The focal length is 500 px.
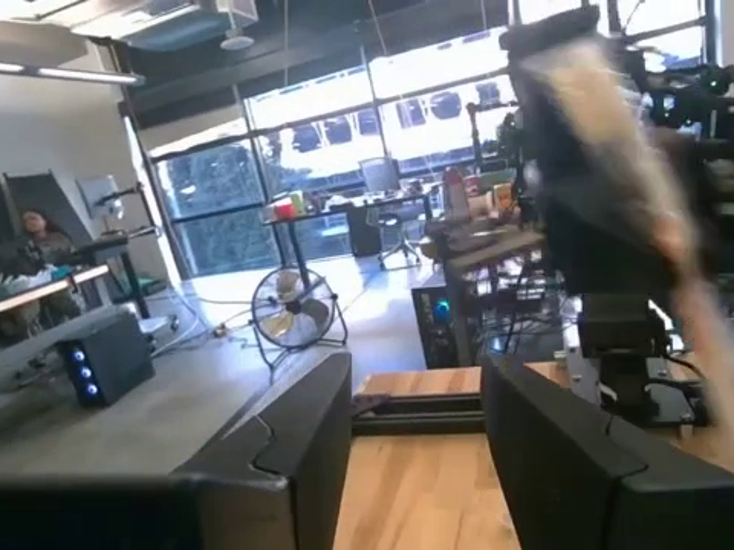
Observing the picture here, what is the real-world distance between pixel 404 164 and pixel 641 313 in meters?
4.280

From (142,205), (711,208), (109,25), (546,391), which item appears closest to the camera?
(546,391)

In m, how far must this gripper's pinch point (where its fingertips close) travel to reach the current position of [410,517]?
0.480

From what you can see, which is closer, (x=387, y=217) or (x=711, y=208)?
(x=711, y=208)

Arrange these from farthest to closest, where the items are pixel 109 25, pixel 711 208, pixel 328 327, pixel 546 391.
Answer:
1. pixel 109 25
2. pixel 328 327
3. pixel 711 208
4. pixel 546 391

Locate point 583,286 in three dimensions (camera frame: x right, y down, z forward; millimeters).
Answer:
(106, 6, 238)

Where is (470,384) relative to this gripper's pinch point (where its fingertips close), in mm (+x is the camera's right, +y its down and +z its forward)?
(148, 150, 657)

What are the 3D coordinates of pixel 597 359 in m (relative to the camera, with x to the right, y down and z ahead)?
(0.282, 0.104, 0.598)

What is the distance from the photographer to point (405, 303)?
3.888 meters

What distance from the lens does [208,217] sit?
17.480 feet

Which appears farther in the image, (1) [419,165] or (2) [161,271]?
(2) [161,271]

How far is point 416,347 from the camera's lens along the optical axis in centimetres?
301.3

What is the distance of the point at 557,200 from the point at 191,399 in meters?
3.299

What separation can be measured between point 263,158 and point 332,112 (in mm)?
851

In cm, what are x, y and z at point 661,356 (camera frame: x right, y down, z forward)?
(33.5, 9.3, 55.1)

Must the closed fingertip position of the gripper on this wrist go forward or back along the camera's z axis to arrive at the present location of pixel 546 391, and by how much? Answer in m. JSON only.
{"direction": "back", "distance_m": 0.026}

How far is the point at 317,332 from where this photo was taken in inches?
136.53

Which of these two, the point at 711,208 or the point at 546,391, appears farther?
the point at 711,208

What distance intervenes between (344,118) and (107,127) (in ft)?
7.909

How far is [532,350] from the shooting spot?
242.5 cm

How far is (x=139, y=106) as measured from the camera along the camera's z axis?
5153 millimetres

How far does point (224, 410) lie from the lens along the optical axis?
2.934 meters

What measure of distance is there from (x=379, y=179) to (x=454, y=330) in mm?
2928

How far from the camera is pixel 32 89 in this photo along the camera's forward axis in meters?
4.380

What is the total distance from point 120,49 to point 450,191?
452.3 cm

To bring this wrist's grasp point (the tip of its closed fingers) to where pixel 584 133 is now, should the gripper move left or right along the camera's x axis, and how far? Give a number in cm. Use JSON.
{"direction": "right", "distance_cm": 9.8}

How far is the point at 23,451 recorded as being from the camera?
2.991 meters
